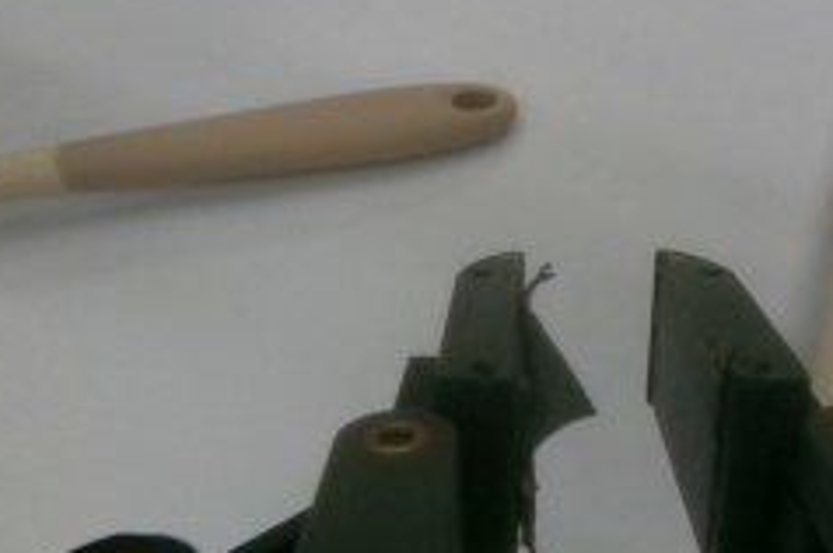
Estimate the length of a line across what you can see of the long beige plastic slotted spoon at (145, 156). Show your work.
Real size ~ 1.6 cm
Endpoints: (142, 130), (150, 185)
Size in pixels = sqrt((150 - 142)**2 + (185 - 130)**2) = 56 px
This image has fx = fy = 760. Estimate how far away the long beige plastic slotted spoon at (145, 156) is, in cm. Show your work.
Depth = focal length * real size / size in pixels = 760 * 1.6 / 56 = 21.7 cm
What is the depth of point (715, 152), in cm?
20.8
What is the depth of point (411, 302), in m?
0.195
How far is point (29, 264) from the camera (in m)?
0.211
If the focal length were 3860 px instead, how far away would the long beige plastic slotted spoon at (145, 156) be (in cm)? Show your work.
Depth = focal length * real size / size in pixels = 3860 * 1.6 / 56 = 110.3 cm
